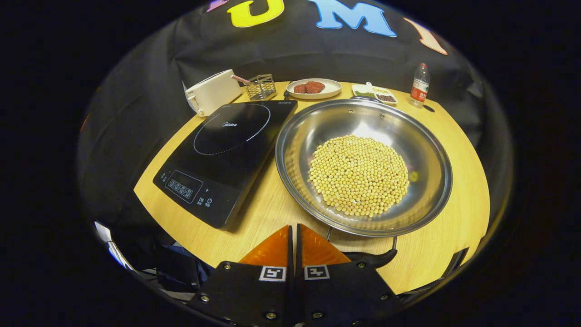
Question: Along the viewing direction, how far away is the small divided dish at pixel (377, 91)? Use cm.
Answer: About 43.2 cm.

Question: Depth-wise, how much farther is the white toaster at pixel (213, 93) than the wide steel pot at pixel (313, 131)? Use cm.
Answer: About 14.8 cm.

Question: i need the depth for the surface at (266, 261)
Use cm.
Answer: About 7.8 cm.

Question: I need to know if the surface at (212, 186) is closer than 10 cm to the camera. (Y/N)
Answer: N.

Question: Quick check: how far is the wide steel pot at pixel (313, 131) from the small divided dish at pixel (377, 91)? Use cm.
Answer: About 43.2 cm.

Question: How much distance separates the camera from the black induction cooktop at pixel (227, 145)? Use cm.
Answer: About 26.8 cm.

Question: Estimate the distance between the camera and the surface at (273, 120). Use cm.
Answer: About 30.8 cm.

